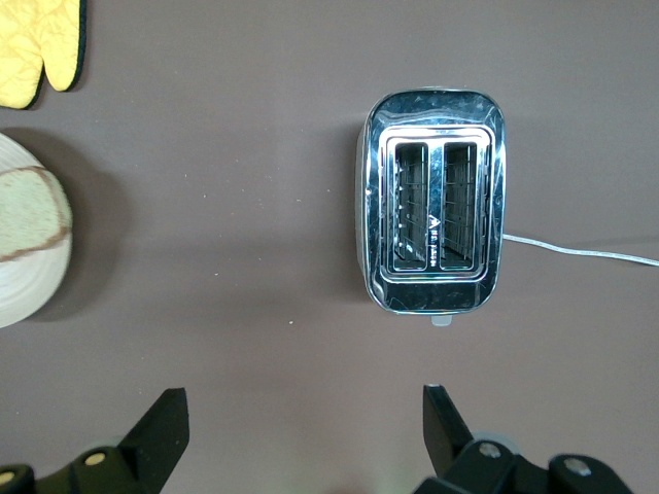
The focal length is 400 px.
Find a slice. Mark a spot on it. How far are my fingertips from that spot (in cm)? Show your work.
Where the fingertips would meet: pixel (305, 393), depth ≈ 16.4 cm
Slice: pixel (35, 211), depth ≈ 55.3 cm
Forward = object depth − fingertip depth = 55.3 − 16.4 = 38.9 cm
Right of the fingertips ≈ -40.5 cm
Down from the fingertips ≈ -11.2 cm
Total distance = √(forward² + right² + down²) = √(38.9² + (-40.5)² + (-11.2)²) = 57.3 cm
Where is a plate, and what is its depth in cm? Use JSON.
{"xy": [31, 277], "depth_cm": 56.6}
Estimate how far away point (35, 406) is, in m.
0.666
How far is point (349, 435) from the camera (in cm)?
66.7
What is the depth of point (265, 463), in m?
0.677
